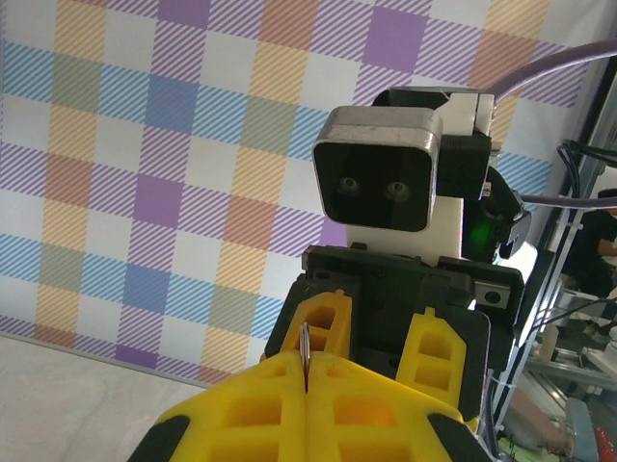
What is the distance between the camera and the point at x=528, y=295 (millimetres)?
461 mm
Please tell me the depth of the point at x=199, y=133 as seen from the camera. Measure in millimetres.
670 mm
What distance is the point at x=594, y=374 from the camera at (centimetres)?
104.4 cm
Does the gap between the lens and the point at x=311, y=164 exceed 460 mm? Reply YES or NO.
YES
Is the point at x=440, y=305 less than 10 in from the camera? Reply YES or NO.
YES
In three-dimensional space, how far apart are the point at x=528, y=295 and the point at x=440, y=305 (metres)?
0.397 m
